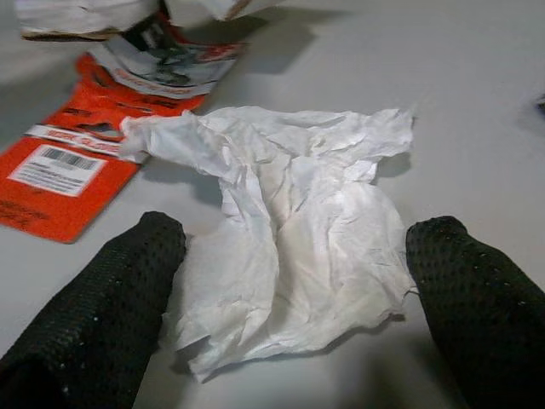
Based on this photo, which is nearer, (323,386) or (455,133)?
(323,386)

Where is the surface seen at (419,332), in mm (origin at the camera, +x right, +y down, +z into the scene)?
(37, 33, 85)

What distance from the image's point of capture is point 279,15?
9.42 inches

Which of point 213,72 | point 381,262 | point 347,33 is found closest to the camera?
point 381,262

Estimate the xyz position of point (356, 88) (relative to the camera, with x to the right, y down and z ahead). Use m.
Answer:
(0.042, -0.055, 0.168)

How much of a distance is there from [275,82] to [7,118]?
119mm

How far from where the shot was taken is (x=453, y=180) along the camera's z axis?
4.79 inches

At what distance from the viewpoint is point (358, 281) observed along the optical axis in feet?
0.289

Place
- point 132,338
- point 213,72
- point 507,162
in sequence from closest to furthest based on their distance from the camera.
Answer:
point 132,338 → point 507,162 → point 213,72

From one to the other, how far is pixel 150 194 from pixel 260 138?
4.3cm

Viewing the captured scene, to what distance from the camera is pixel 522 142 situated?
0.459 feet

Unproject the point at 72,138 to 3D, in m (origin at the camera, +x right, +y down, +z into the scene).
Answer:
(-0.077, -0.024, 0.133)

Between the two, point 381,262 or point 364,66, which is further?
point 364,66

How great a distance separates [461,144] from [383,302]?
0.084 meters

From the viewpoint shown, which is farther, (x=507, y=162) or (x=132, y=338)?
(x=507, y=162)

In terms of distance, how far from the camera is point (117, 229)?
0.104 metres

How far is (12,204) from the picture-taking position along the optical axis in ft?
0.366

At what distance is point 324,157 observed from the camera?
119 millimetres

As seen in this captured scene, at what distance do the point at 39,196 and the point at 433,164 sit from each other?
139 millimetres

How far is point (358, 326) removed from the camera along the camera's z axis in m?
0.085

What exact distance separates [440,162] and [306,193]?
0.059 meters

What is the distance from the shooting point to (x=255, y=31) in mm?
218

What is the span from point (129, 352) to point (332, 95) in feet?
0.445
